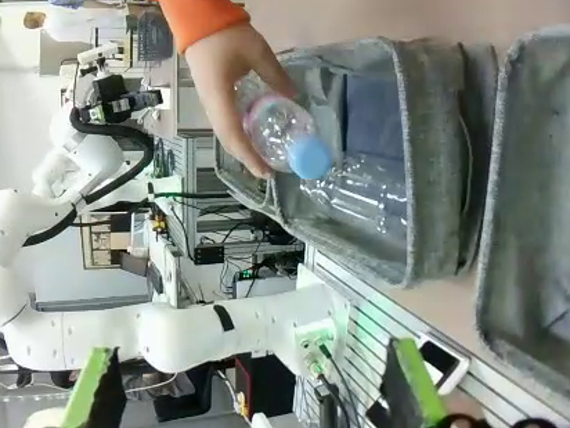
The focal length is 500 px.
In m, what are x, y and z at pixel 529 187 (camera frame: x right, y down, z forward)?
(0.179, -0.019, 0.334)

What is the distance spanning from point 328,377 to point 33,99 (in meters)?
4.761

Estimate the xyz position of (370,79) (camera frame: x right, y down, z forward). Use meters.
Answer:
(0.106, -0.164, 0.593)

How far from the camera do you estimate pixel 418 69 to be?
0.377 m

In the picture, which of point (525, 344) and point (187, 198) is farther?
point (187, 198)

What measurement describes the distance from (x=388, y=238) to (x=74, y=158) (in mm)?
651

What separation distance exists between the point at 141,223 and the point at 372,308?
2.364 m

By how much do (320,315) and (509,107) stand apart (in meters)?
0.735

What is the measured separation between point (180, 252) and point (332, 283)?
150.6 cm

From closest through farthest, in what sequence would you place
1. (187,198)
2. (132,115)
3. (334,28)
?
(334,28)
(132,115)
(187,198)

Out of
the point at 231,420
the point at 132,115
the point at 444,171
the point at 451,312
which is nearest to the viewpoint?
the point at 444,171

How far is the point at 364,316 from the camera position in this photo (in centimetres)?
90.4

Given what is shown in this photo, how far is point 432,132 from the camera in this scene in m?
0.390

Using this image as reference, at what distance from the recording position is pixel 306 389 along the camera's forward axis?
3.628 ft

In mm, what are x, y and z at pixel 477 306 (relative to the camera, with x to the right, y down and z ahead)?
(138, 66, 333)

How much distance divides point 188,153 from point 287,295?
1.314 metres

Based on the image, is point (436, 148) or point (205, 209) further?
point (205, 209)

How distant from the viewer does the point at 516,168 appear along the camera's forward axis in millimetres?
325

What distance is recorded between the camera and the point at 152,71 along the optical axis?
7.559ft

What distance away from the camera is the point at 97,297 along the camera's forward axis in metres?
4.806

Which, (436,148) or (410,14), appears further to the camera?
(410,14)

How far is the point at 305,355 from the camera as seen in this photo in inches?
38.78

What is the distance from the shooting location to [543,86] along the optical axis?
31.4 cm
